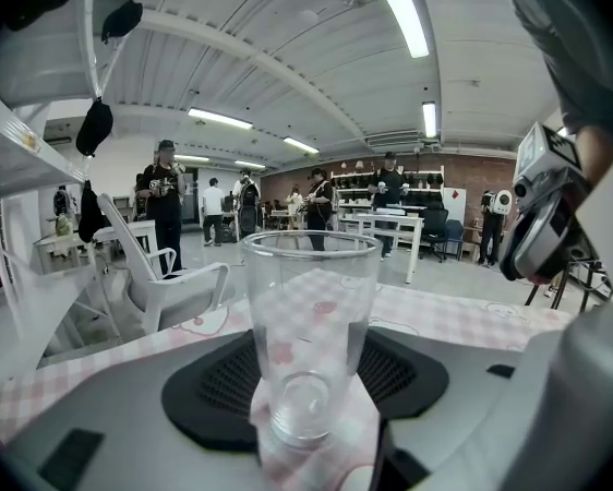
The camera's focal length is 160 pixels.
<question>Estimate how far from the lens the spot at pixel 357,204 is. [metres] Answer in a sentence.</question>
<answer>It's about 4.30 metres away.</answer>
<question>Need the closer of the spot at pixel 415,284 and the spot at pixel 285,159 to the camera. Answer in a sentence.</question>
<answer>It looks like the spot at pixel 415,284 is nearer.</answer>
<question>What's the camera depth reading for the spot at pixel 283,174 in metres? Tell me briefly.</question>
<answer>Somewhere near 5.36 metres.</answer>
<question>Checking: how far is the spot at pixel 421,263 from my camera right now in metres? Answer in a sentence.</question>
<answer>I'd say 2.52 metres.</answer>
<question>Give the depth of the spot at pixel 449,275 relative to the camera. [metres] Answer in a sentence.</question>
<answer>That's 1.97 metres.</answer>
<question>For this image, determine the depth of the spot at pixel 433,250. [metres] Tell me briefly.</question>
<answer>Maybe 3.00 metres.</answer>
